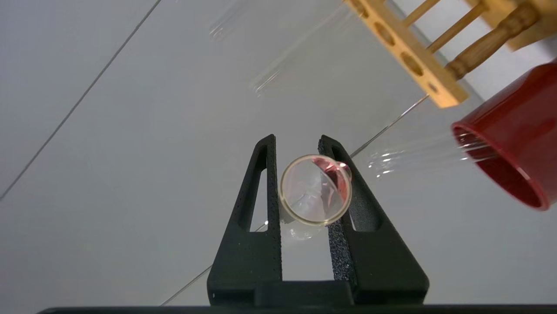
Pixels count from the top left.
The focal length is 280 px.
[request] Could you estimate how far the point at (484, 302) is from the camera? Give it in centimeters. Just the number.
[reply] 40.9
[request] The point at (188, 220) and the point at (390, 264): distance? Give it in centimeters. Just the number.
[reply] 48.8
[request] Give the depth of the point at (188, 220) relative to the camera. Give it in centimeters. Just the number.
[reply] 51.2
